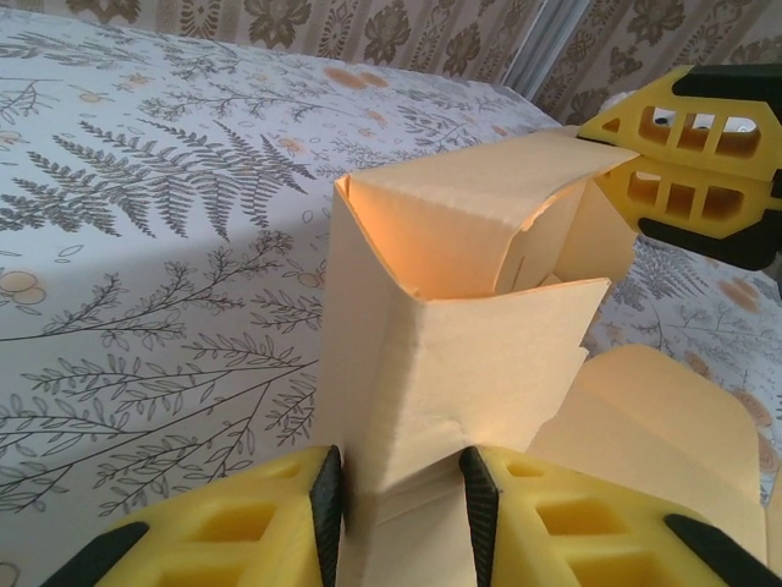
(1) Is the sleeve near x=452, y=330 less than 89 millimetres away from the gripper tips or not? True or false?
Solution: True.
